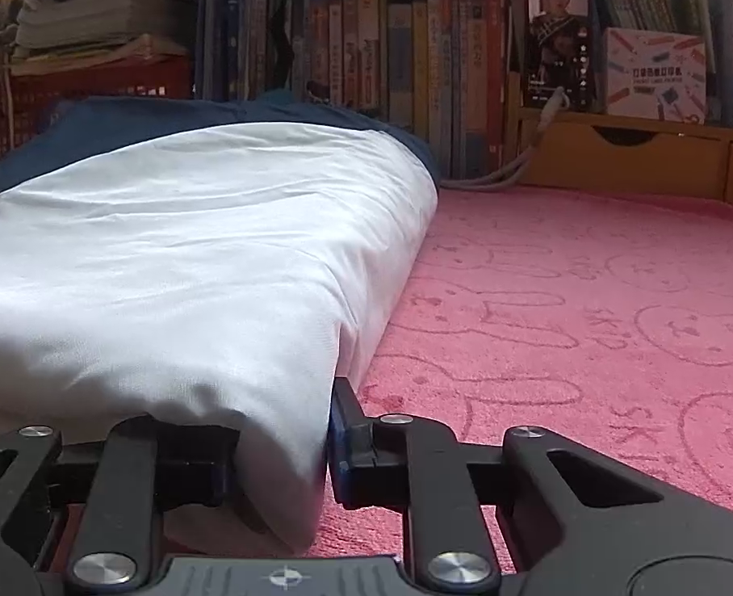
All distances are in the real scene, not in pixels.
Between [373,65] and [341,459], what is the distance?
0.628 metres

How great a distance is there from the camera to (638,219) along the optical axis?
520 mm

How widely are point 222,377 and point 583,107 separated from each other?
0.605 m

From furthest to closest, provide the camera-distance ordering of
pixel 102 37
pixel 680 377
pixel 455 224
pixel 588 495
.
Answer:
pixel 102 37 > pixel 455 224 > pixel 680 377 > pixel 588 495

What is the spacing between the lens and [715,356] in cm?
25.2

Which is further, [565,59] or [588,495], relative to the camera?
[565,59]

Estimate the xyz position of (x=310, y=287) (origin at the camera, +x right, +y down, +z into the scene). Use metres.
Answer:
(-0.014, -0.002, 0.149)

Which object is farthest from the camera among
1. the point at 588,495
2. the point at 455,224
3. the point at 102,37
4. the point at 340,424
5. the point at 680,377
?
the point at 102,37

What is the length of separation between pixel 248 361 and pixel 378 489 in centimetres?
3.5

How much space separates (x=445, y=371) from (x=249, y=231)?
10.2cm

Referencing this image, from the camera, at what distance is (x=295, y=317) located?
13.5 cm

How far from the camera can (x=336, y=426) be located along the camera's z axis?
11.1 centimetres

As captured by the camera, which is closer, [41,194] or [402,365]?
[41,194]

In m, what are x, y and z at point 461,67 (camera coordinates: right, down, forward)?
(0.111, -0.253, 0.636)

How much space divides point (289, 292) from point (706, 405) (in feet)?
0.569

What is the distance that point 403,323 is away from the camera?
277 millimetres

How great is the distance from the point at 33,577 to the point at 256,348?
72mm

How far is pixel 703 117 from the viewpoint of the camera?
55.7 centimetres

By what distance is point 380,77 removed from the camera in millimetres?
663

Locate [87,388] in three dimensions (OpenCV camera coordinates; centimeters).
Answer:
(-5.3, 1.8, 10.7)

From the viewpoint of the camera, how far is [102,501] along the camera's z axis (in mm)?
68

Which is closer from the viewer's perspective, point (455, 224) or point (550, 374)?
point (550, 374)

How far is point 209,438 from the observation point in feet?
0.319
